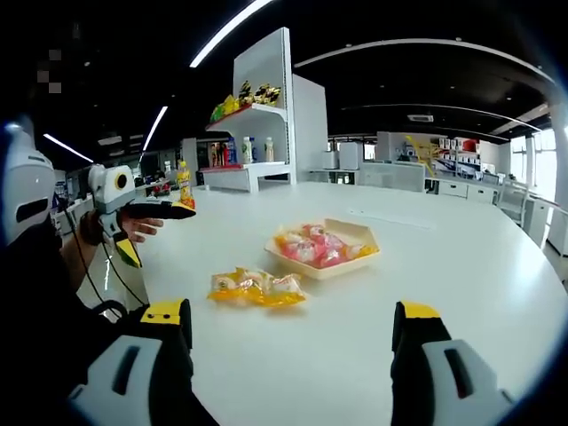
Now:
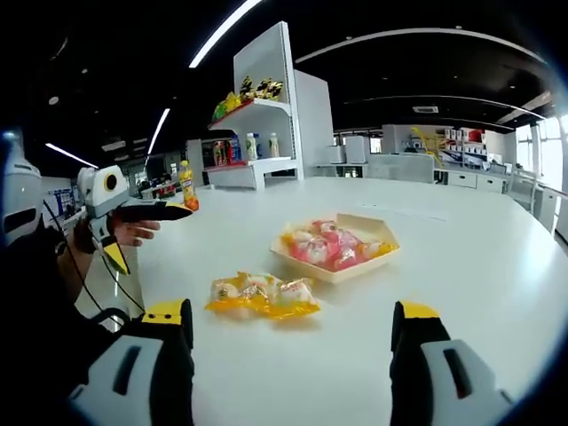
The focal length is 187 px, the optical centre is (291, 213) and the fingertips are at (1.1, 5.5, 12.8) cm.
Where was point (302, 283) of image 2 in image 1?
[292, 278]
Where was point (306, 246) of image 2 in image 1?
[296, 246]
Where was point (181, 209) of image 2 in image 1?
[186, 210]
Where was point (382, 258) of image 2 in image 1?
[362, 260]
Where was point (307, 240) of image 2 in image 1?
[297, 242]
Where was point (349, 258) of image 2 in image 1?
[333, 258]
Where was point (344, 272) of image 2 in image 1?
[328, 270]
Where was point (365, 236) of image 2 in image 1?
[350, 240]
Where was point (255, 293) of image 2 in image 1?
[251, 285]
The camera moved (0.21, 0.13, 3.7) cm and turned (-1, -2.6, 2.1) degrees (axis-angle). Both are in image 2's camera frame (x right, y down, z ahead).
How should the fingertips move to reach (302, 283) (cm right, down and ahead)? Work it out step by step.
Match in image 1: (292, 278)
Lens distortion: small
With the camera's turn undone = (292, 278) rotated by (1, 2.6, -2.1) degrees = (303, 274)
Shift in y = 274 - 283 = -9 px, too small to triangulate
Depth by eye ≈ 20.6 cm
Right of the camera ≈ 1.3 cm
Down from the camera ≈ 8.1 cm
From the fingertips = (right, down, depth) - fingertips = (1.3, 8.1, 20.6) - (1.1, 5.5, 12.8) = (0.2, 2.6, 7.8) cm
Between the fingers? no
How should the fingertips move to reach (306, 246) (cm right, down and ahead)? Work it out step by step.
Match in image 1: (296, 246)
Lens distortion: small
With the camera's turn undone = (296, 246) rotated by (1, 2.6, -2.1) degrees = (306, 242)
Shift in y = 242 - 246 = -4 px, too small to triangulate
Depth by eye ≈ 26.7 cm
Right of the camera = (x - centre x) × depth / focal length = (306 - 291) × 26.7 / 187 = 2.1 cm
Down from the camera = (y - centre y) × depth / focal length = (246 - 213) × 26.7 / 187 = 4.7 cm
From the fingertips = (right, down, depth) - fingertips = (2.1, 4.7, 26.7) - (1.1, 5.5, 12.8) = (1.0, -0.8, 13.9) cm
Between the fingers? no
